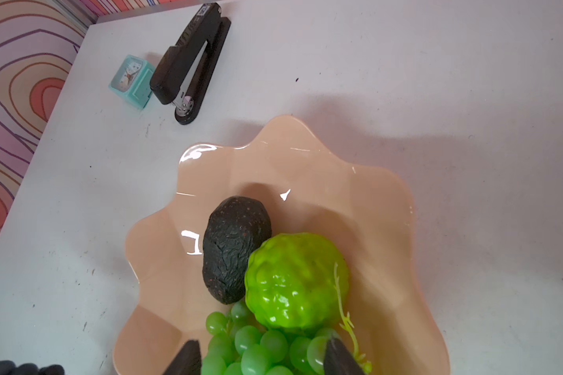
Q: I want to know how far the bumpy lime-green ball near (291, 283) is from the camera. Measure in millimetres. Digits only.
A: 164
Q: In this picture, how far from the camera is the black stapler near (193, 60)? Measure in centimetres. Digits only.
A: 33.8
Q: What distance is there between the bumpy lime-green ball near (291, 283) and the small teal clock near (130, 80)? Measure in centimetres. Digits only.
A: 38.3
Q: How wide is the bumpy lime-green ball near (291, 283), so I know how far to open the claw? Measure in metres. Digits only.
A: 0.071
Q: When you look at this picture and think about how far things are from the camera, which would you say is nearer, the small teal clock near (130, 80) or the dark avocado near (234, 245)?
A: dark avocado
